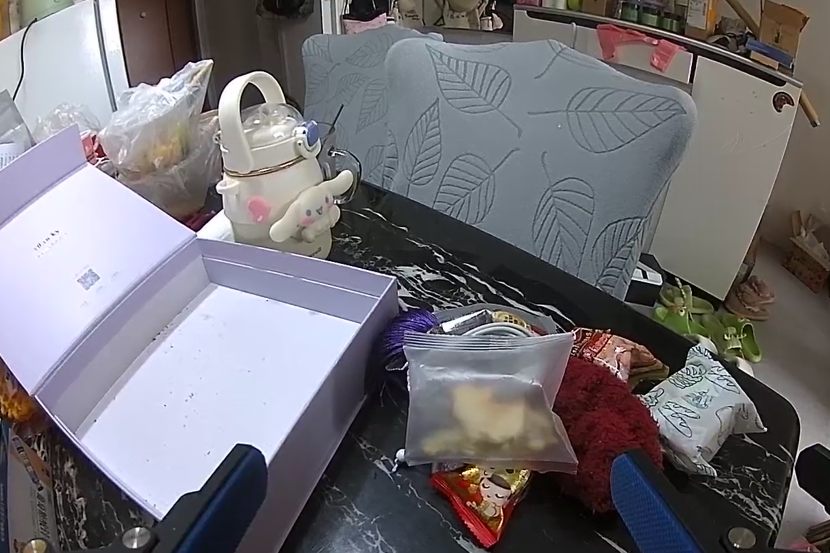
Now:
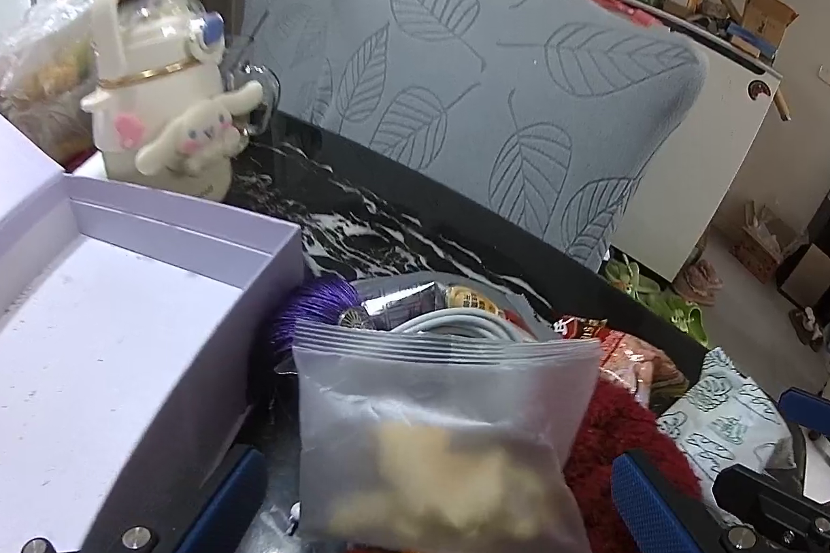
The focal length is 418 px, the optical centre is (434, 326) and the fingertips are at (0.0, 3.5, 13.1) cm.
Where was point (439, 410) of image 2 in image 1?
[486, 375]
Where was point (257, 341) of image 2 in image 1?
[372, 352]
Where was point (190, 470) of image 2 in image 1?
[331, 432]
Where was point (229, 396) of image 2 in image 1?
[355, 386]
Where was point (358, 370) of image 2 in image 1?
[441, 356]
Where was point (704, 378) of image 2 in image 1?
[686, 366]
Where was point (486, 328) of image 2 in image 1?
[513, 333]
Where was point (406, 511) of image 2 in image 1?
[469, 437]
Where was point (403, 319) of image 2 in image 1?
[465, 331]
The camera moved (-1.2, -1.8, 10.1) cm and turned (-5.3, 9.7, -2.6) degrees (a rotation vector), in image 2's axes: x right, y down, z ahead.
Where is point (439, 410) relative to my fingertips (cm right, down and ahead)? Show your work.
In image 1: (486, 375)
Lens distortion: small
Without the rotation = (486, 375) rotated by (5.3, -9.7, 2.6) degrees = (413, 337)
Parallax in y = 337 − 410 = -73 px
Pixels from centre = 337 − 326 = 11 px
Depth = (focal length × move down − pixels from centre × move ahead) ÷ parallax = (418 × (-1.8) − 11 × 10.1) ÷ (-73) = (-752.4 − 111.1) ÷ (-73) = -863.5 ÷ (-73) = 11.8 cm
Right of the camera = (x − centre x) × depth ÷ focal length = (439 − 434) × 11.8 ÷ 418 = 0.1 cm
Down from the camera = (y − centre y) × depth ÷ focal length = (410 − 326) × 11.8 ÷ 418 = 2.4 cm
Offset = (right, down, depth) − fingertips = (0.1, 2.4, 11.8) − (0.0, 3.5, 13.1) = (0.1, -1.1, -1.3) cm
Is that point where the fingertips would close? maybe
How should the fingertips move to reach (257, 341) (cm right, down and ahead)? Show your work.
In image 1: (372, 352)
Lens distortion: too large to triangulate
Estimated depth ≈ 17.1 cm
Right of the camera ≈ -7.7 cm
Down from the camera ≈ 0.7 cm
Offset = (right, down, depth) − fingertips = (-7.7, 0.7, 17.1) − (0.0, 3.5, 13.1) = (-7.7, -2.8, 4.0) cm
Is that point where the fingertips would close? no
